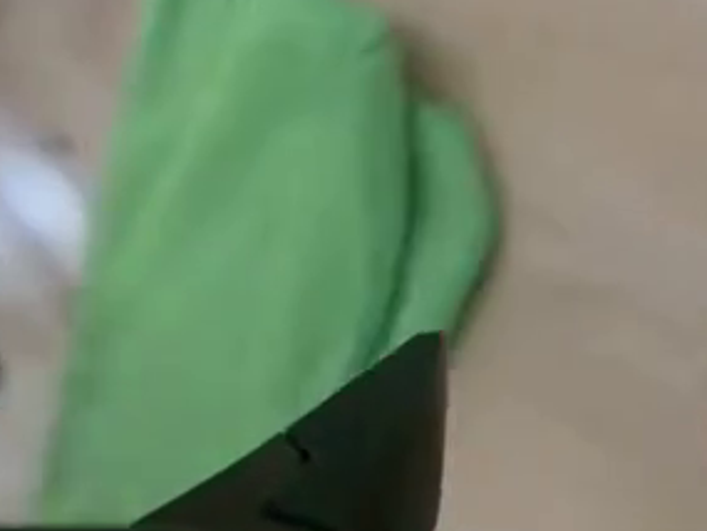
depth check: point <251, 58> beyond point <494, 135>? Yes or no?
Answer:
yes
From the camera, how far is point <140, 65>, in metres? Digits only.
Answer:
0.366
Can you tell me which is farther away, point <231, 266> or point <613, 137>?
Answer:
point <231, 266>
